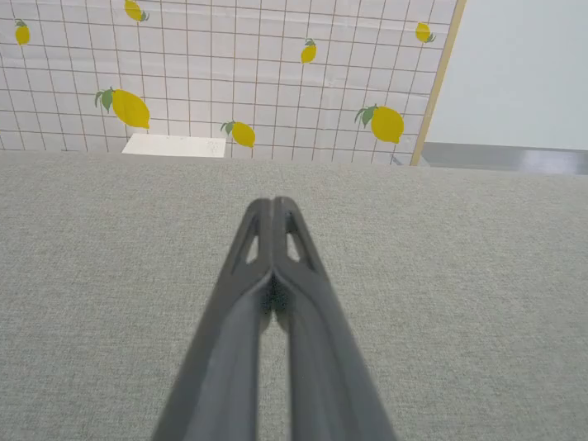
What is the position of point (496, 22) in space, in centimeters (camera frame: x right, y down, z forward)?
(50.9, -49.9, 102.0)

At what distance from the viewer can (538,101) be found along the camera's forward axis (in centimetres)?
116.7

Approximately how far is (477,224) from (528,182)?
0.128 metres

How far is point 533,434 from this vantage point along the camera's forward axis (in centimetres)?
22.6

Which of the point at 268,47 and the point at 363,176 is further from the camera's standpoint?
the point at 268,47

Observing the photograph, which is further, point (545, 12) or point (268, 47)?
point (545, 12)

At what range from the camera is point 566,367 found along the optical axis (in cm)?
26.1

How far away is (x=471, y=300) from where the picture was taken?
0.296 metres

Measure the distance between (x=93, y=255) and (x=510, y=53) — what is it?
1.157 metres

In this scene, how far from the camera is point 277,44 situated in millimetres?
826

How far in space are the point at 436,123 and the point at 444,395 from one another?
1061mm

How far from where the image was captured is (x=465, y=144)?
123.0 cm

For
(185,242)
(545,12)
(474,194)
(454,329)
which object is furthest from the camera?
(545,12)

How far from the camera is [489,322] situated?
28.2 centimetres

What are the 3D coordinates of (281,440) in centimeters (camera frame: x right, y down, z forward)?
(-0.7, 10.7, 20.7)

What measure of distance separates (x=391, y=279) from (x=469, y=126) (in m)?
1.039

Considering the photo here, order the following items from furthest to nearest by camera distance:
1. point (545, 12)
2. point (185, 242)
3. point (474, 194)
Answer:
point (545, 12) → point (474, 194) → point (185, 242)

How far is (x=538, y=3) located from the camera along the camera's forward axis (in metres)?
1.001

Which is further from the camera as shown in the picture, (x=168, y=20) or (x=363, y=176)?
(x=168, y=20)

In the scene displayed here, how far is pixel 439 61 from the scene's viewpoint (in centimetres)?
88.3

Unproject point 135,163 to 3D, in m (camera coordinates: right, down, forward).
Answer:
(-0.168, -0.061, 0.413)

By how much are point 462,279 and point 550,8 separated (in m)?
1.041

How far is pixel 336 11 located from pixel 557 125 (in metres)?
0.814
